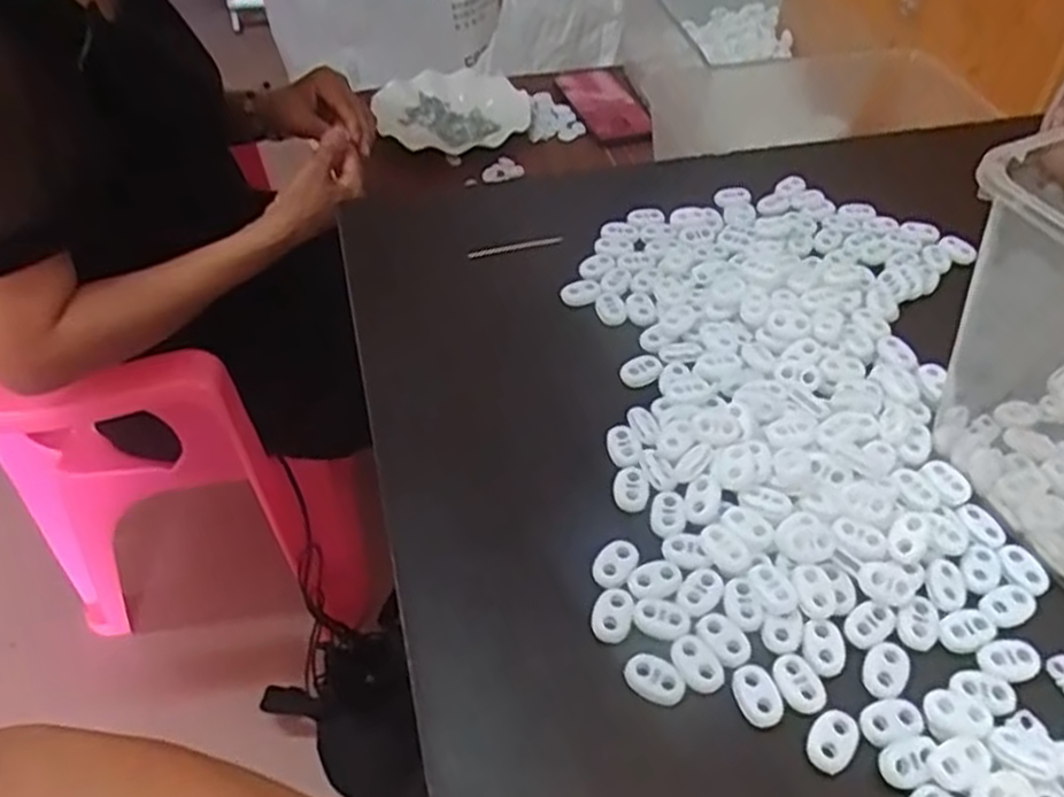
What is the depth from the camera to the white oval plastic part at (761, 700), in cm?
31.0
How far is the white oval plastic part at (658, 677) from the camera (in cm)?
31.6
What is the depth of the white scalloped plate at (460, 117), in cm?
103.0
